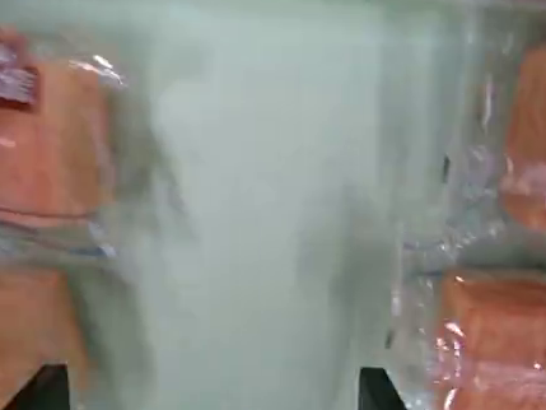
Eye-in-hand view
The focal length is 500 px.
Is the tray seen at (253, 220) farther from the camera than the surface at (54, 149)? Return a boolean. True
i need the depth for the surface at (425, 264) 24.3 cm.
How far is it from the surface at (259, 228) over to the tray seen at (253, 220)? ~0.5 cm
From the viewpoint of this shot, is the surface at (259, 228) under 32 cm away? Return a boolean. True
